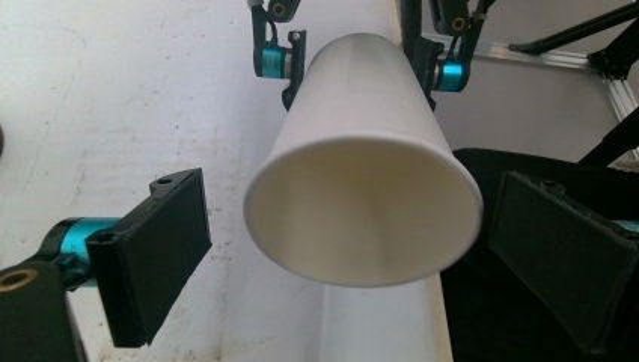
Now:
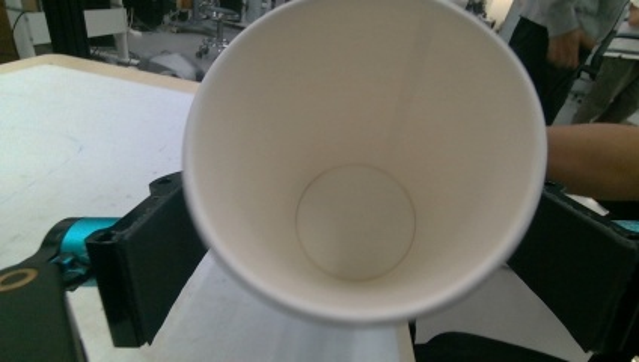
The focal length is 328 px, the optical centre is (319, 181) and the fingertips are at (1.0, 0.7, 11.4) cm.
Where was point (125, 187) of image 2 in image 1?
[146, 81]
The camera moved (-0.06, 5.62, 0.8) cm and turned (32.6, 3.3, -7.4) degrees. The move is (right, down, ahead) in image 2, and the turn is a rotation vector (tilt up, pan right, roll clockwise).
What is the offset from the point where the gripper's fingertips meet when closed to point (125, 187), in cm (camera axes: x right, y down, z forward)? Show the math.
Match in image 1: (146, 81)
Lens distortion: small
With the camera's turn undone = (146, 81) rotated by (-32.6, -3.3, 7.4) degrees = (128, 249)
Disparity in y = 249 - 187 = 62 px
Pixels from centre = 249 - 181 = 68 px
Depth = (focal length × move down - pixels from centre × move ahead) / disparity = (328 × 5.62 - 68 × 0.8) / 62 = (1843.36 - 54.4) / 62 = 1788.96 / 62 = 28.9 cm
Right of the camera = (x - centre x) × depth / focal length = (125 - 319) × 28.9 / 328 = -17.1 cm
Down from the camera = (y - centre y) × depth / focal length = (187 - 181) × 28.9 / 328 = 0.5 cm
Offset = (right, down, depth) - fingertips = (-17.1, 0.5, 28.9) - (1.0, 0.7, 11.4) = (-18.1, -0.2, 17.5) cm
Between the fingers? no
